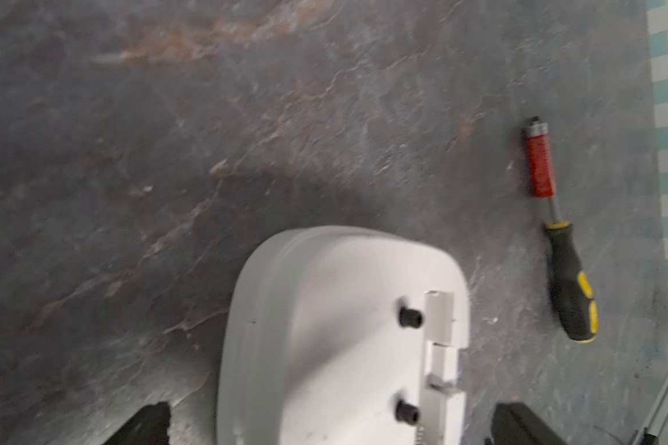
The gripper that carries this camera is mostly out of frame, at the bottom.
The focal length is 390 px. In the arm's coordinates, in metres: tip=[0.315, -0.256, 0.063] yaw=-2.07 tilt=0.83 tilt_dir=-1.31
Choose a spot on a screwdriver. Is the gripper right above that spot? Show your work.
Screwdriver: pixel (572, 292)
Spot straight below the gripper: (291, 409)
Error right in the image ≈ 0.250 m
Error up in the image ≈ 0.009 m
Image right, in the arm's axes = (cos(yaw), sin(yaw)) = (cos(-2.07), sin(-2.07)) = (-0.479, -0.878)
Image up, in the arm's axes = (-sin(yaw), cos(yaw)) = (0.878, -0.479)
Move = error right · image right + error up · image up = 0.250 · (-0.479, -0.878) + 0.009 · (0.878, -0.479) = (-0.112, -0.224) m
New position = tip + move = (0.315, -0.256) + (-0.112, -0.224) = (0.203, -0.480) m
Length of the move = √((-0.112)² + (-0.224)²) = 0.250 m
Lined up (within 0.02 m)? 0.250 ≥ 0.02, so no
